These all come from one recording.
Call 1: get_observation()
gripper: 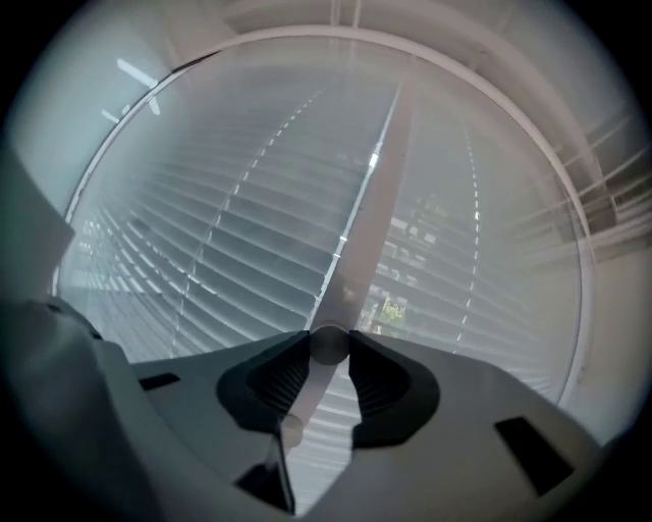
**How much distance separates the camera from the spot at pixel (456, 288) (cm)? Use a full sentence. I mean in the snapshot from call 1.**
The distance between the lens and the spot at pixel (456, 288) is 15.7 cm.

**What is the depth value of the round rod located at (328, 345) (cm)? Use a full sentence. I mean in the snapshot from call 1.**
Seen from the camera, the round rod located at (328, 345) lies at a depth of 10.2 cm.

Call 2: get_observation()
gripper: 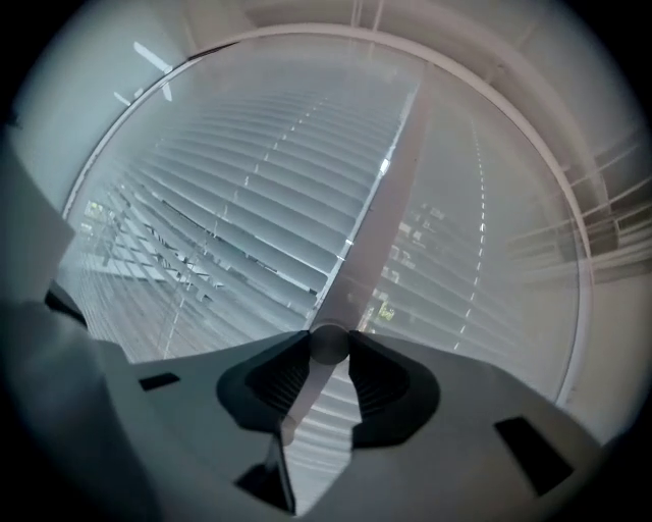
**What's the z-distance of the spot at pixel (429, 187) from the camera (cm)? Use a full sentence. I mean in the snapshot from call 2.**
The spot at pixel (429, 187) is at a depth of 18.0 cm.

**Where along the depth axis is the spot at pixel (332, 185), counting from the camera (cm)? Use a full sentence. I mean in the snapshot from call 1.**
Relative to the camera, the spot at pixel (332, 185) sits at a depth of 17.7 cm.

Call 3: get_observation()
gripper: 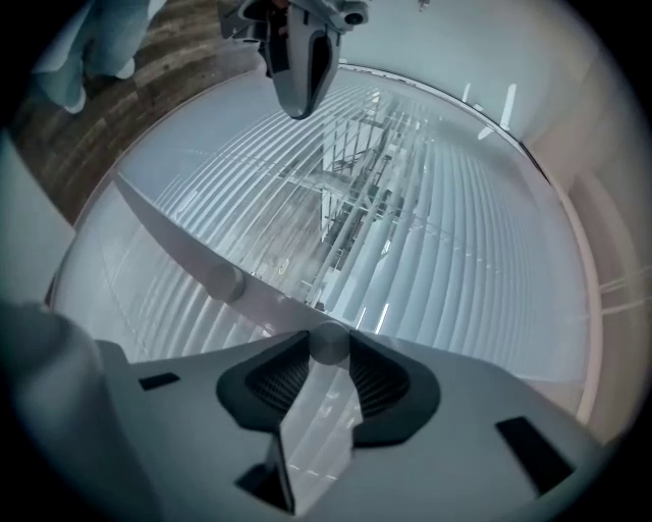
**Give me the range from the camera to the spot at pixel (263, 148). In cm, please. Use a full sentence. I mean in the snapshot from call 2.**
From where the picture was taken, the spot at pixel (263, 148) is about 18.5 cm away.

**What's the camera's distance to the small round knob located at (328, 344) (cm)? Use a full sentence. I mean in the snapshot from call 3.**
Looking through the camera, the small round knob located at (328, 344) is about 11.2 cm away.

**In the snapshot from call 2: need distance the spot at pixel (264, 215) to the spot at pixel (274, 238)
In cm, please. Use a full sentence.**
The estimated distance from the spot at pixel (274, 238) to the spot at pixel (264, 215) is 3.1 cm.

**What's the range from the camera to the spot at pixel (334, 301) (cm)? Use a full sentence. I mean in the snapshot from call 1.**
The picture puts the spot at pixel (334, 301) at a depth of 12.2 cm.

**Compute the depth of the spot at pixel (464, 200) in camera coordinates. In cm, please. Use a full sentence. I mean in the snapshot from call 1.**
Relative to the camera, the spot at pixel (464, 200) sits at a depth of 18.0 cm.

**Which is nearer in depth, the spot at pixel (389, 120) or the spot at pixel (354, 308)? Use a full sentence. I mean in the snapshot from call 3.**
When the spot at pixel (389, 120) and the spot at pixel (354, 308) are compared by distance to the camera, the closer is the spot at pixel (354, 308).

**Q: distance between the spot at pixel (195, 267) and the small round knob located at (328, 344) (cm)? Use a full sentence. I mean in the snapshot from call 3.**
From the spot at pixel (195, 267) to the small round knob located at (328, 344) it is 15.7 cm.

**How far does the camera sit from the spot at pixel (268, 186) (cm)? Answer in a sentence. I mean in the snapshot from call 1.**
The camera's distance to the spot at pixel (268, 186) comes out to 17.7 cm.

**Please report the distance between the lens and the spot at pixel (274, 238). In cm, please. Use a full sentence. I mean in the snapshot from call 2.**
Along the camera's viewing axis, the spot at pixel (274, 238) is 16.1 cm out.

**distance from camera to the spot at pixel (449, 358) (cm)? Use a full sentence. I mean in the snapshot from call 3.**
Relative to the camera, the spot at pixel (449, 358) sits at a depth of 13.0 cm.

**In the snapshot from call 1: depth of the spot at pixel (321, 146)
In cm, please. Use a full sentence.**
The depth at the spot at pixel (321, 146) is 19.0 cm.

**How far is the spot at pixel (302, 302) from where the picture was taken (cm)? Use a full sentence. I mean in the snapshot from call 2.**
The picture puts the spot at pixel (302, 302) at a depth of 15.0 cm.

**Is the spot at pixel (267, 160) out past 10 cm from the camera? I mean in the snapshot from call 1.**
Yes.

